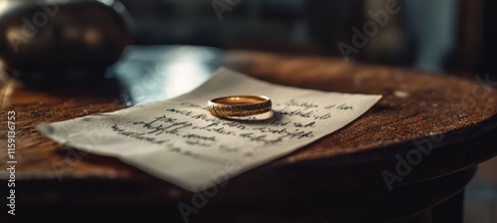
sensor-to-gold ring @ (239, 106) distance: 29.6 centimetres
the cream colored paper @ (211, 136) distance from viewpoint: 27.2 centimetres
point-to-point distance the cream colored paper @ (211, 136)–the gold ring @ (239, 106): 2.8 centimetres
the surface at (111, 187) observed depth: 23.8 centimetres
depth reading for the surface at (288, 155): 25.2 centimetres
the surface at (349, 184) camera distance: 24.8 centimetres
